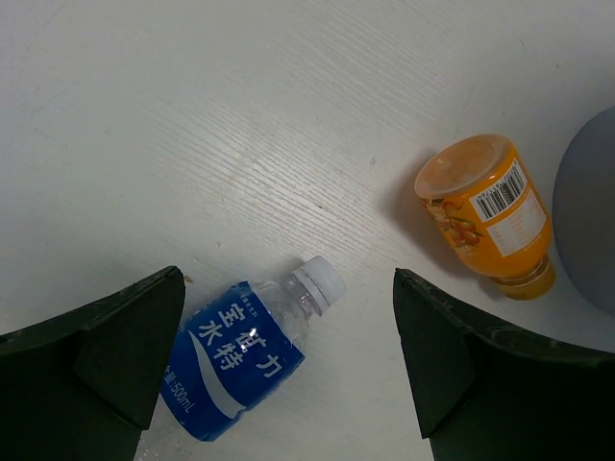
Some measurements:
**Question:** To shift a zoomed-in viewing window from the orange bottle @ [475, 187] over to the blue-labelled bottle @ [235, 351], would the window move right or left?
[A] right
[B] left
**Answer:** B

**Question:** Suppose a hand presses on the camera-view left side of the orange bottle @ [475, 187] and shoves it sideways; will the orange bottle @ [475, 187] go toward the gripper or away from the gripper?
[A] away from the gripper
[B] toward the gripper
**Answer:** A

